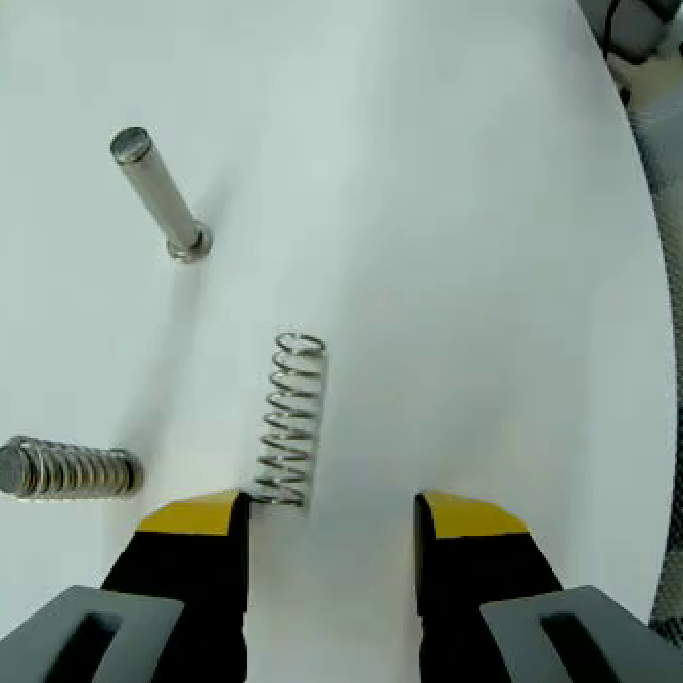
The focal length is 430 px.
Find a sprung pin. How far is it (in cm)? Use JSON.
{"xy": [66, 471], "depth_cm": 8.4}
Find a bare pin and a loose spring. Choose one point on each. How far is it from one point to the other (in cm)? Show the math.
Bare pin: pixel (156, 191), depth ~ 11.6 cm
Loose spring: pixel (289, 420), depth ~ 13.1 cm
Offset across the image ~ 7.8 cm
Depth offset = 13.1 - 11.6 = 1.5 cm
Straight-line distance = sqrt(offset across the image**2 + depth offset**2) = sqrt(7.8**2 + 1.5**2) = 7.9 cm
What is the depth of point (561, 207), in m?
0.157
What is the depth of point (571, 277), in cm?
14.6
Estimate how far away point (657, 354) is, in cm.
13.4
